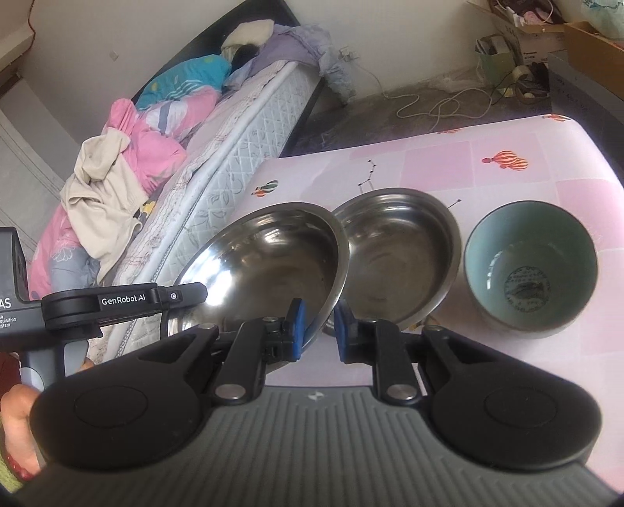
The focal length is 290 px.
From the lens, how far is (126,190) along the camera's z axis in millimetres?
783

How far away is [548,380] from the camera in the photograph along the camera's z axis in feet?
0.16

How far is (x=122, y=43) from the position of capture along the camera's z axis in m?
1.52

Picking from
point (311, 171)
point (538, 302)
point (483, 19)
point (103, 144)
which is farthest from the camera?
point (483, 19)

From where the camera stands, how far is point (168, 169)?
34.19 inches

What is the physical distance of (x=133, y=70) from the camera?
172.6 cm

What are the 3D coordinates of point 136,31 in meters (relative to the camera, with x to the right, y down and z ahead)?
(-1.323, -1.528, 1.438)

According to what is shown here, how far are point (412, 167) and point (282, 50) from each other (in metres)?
1.15

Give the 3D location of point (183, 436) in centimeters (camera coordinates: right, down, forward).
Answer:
(-2.4, 3.5, 3.9)

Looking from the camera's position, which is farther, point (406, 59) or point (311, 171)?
point (406, 59)

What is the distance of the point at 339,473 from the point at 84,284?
1.11m

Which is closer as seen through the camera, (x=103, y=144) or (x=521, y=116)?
(x=103, y=144)

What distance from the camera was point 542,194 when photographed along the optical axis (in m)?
0.25

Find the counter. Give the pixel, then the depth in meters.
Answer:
(546, 164), 0.263 meters

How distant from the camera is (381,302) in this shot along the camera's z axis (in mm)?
271

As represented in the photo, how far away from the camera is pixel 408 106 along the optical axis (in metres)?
1.35

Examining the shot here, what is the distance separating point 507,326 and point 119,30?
2654 mm

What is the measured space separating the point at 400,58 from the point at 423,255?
1.53 meters
